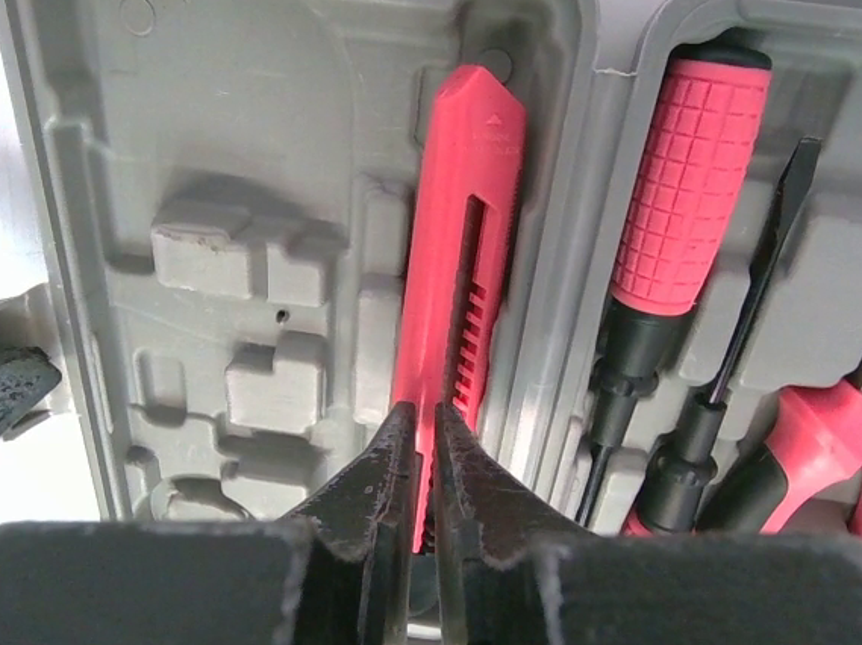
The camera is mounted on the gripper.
In the camera's view, which way would the red utility knife at 464,212 need to slide to line up with the thin black-shafted screwdriver at 767,256: right or left?
right
From the camera's view, does putting your hand on the right side of the thin black-shafted screwdriver at 767,256 and pushing move the thin black-shafted screwdriver at 767,256 toward the red utility knife at 464,212?
yes
Which side of the image, left or right, is nearer to the red-grip screwdriver at 694,180?
right
